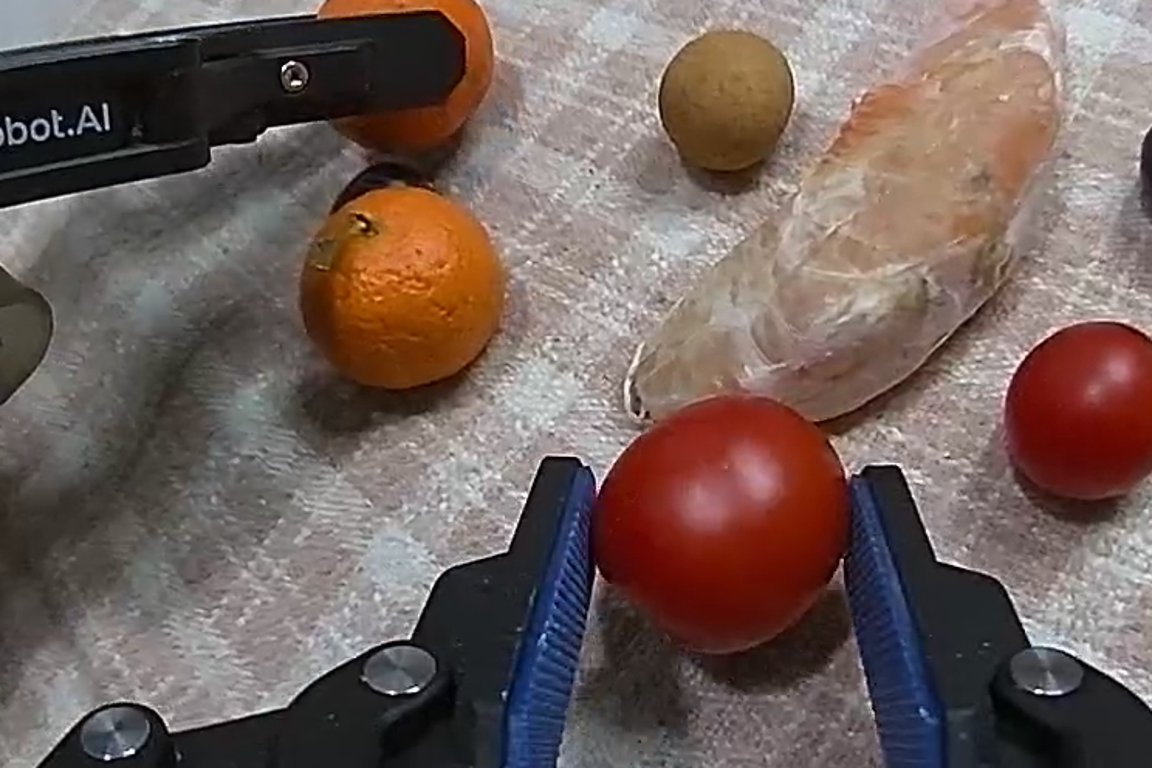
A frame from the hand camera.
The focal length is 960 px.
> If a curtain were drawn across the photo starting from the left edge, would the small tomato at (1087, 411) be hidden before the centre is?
no
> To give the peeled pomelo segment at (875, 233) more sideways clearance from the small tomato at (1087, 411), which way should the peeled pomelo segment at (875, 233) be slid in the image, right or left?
left
